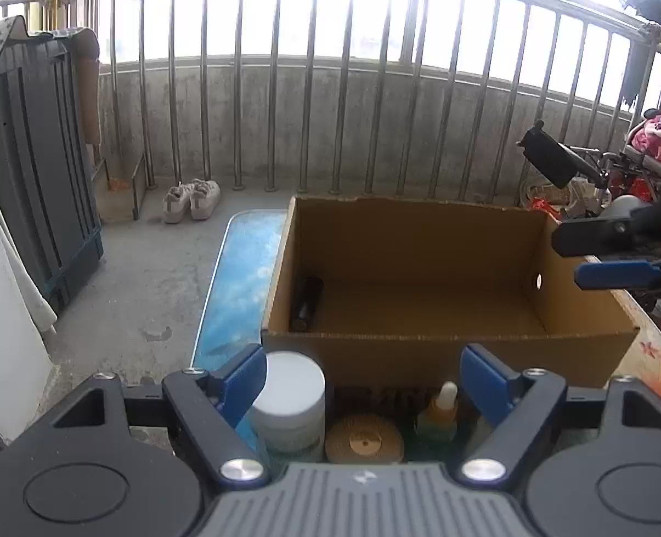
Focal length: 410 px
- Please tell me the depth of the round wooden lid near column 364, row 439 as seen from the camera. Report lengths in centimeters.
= 27.8
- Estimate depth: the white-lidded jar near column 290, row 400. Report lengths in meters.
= 0.234
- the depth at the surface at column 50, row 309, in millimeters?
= 900
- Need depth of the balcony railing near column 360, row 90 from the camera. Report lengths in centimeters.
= 159.4
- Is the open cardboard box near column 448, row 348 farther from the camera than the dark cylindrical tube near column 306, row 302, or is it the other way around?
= dark cylindrical tube
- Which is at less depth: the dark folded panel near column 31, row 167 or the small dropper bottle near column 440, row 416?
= small dropper bottle
